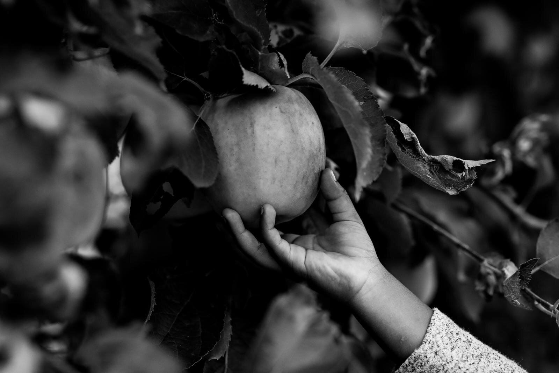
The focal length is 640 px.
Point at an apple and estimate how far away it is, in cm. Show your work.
Position in the image: (265, 152)
Edges: (257, 226), (262, 91)
Size in the image = sqrt((262 - 257)**2 + (226 - 91)**2) = 135 px
Physical size ~ 7.7 cm
Depth = focal length * physical size / size in the image = 640 * 7.7 / 135 = 36.5 cm
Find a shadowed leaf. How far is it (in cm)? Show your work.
Position in the image: (354, 118)
Edges: (309, 54), (377, 176)
Size in the image = sqrt((377 - 309)**2 + (176 - 54)**2) = 140 px
Physical size ~ 7.3 cm
Depth = focal length * physical size / size in the image = 640 * 7.3 / 140 = 33.4 cm
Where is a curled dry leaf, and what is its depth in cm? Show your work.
Position in the image: (428, 164)
Edges: (387, 134), (471, 185)
Size in the image = sqrt((471 - 387)**2 + (185 - 134)**2) = 98 px
Physical size ~ 5.7 cm
Depth = focal length * physical size / size in the image = 640 * 5.7 / 98 = 37.2 cm
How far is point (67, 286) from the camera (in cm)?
29.2
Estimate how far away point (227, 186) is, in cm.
36.3
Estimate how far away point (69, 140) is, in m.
0.260
